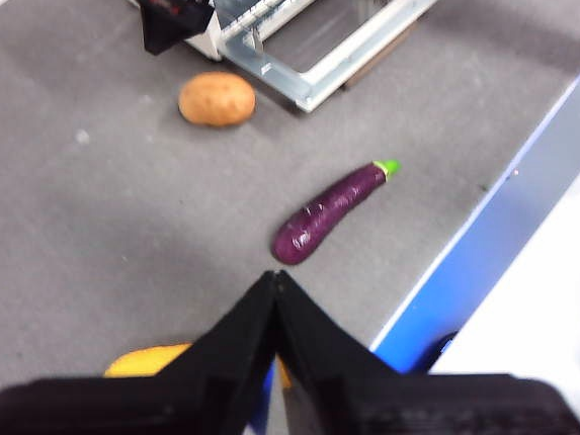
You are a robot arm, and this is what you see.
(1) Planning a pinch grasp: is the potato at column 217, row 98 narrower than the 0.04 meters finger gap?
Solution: Nope.
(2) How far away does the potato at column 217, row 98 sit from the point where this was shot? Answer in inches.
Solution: The potato at column 217, row 98 has a depth from the camera of 20.9 inches.
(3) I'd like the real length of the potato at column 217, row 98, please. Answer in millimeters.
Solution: In the real world, the longest dimension of the potato at column 217, row 98 is about 90 millimeters.
